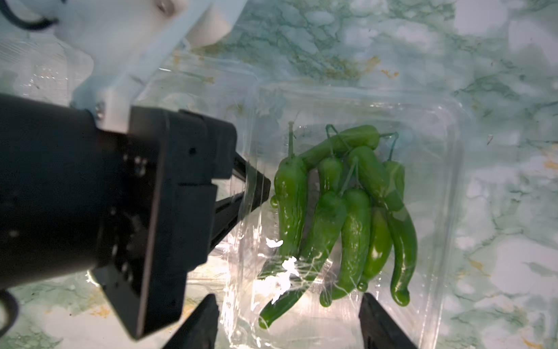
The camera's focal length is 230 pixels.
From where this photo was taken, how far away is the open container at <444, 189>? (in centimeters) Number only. 19
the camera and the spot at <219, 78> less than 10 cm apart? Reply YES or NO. NO.
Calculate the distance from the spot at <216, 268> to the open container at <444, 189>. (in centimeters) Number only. 21
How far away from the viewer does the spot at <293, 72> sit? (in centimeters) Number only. 20
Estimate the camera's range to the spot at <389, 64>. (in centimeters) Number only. 19
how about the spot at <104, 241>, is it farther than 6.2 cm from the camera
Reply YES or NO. YES.
